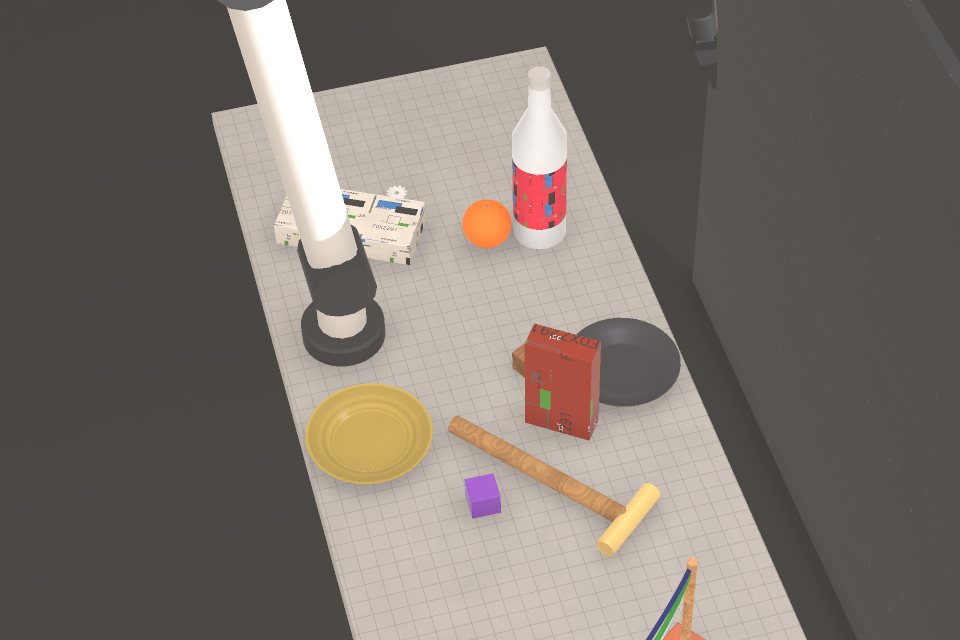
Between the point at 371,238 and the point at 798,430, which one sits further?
the point at 798,430

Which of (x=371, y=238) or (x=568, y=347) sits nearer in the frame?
(x=568, y=347)

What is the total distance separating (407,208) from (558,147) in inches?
10.38

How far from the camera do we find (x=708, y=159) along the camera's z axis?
11.690ft

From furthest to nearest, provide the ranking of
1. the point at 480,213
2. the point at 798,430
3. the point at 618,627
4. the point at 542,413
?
1. the point at 798,430
2. the point at 480,213
3. the point at 542,413
4. the point at 618,627

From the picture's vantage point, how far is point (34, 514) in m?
3.52

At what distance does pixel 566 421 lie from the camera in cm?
277.0

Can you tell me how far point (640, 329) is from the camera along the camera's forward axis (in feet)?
9.48

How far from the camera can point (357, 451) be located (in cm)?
277.6

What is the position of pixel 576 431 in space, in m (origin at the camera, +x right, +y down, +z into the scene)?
(0.127, 0.147, 2.778)

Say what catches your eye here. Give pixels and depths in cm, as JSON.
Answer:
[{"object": "bottle", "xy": [539, 168], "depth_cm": 289.1}, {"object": "box", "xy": [562, 381], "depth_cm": 271.2}]

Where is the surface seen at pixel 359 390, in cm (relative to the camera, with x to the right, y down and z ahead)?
(-16.1, 9.4, 282.9)

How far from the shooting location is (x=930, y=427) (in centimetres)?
280.5

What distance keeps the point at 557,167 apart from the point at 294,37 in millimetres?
544

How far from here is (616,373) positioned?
2853mm

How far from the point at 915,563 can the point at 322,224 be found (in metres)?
0.98

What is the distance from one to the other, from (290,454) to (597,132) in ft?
3.12

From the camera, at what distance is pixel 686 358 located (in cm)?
371.2
